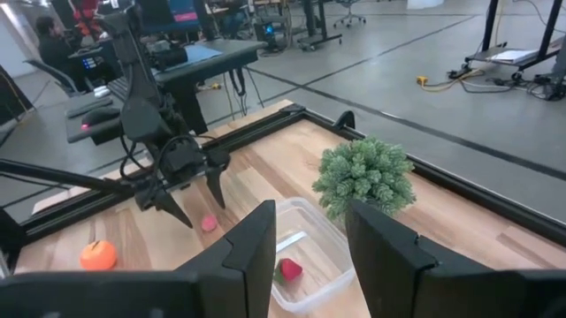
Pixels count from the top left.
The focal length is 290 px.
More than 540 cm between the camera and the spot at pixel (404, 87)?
No.
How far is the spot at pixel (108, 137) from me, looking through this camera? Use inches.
37.9 in.
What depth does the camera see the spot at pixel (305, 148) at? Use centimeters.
70.7 cm.
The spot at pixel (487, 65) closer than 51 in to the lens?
No.
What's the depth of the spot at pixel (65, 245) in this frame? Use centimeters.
57.3 cm.
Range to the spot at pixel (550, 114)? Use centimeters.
214.4 cm.
